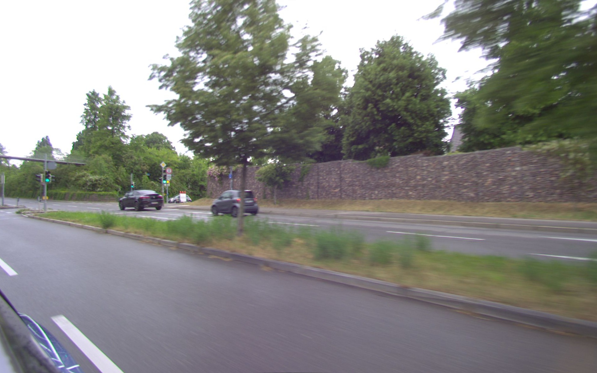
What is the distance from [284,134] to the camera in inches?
340

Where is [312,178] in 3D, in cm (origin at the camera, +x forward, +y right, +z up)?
(2466, 115, 65)

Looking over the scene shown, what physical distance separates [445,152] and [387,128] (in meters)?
4.35

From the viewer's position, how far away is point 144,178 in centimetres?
4986

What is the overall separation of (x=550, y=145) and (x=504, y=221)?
930 centimetres

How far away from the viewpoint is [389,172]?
20925mm

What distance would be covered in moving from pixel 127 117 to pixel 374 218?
58.5 metres

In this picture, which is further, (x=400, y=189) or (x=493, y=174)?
(x=400, y=189)

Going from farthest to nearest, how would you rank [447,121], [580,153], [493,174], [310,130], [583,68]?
[447,121], [493,174], [580,153], [310,130], [583,68]

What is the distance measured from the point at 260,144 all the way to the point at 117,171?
56.9 m

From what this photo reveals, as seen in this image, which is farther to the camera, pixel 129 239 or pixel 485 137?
pixel 485 137

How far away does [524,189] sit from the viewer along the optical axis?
53.2 ft

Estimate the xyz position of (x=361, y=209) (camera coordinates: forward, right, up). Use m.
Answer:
(20.77, 4.18, -1.48)

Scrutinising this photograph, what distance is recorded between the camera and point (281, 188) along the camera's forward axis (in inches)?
990

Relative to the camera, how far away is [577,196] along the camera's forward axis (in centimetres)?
1485

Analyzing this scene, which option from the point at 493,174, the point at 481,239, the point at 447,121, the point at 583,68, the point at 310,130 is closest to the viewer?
the point at 583,68

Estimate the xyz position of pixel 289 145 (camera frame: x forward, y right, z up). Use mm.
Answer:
(7832, -221, 1013)

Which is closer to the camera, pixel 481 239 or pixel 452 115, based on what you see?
pixel 481 239

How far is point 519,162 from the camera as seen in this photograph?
647 inches

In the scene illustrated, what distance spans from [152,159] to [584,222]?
188 ft

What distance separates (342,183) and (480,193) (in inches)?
353

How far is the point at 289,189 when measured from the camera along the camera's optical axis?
26070 mm

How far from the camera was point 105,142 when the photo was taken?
54.9 m
